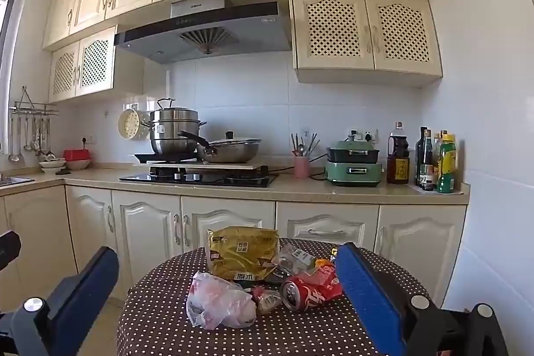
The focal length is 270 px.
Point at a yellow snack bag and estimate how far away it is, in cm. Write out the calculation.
Position in the image: (241, 253)
Edges: (242, 226), (242, 280)
Span in pixels = 280 - 226 = 54 px
Real span ≈ 9.4 cm
Distance from the camera = focal length * real span / span in pixels = 270 * 9.4 / 54 = 47.0 cm
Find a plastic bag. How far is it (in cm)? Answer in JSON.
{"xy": [214, 300], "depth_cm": 37.2}
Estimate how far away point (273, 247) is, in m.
0.460
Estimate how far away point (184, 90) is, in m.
1.710
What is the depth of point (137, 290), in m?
0.450
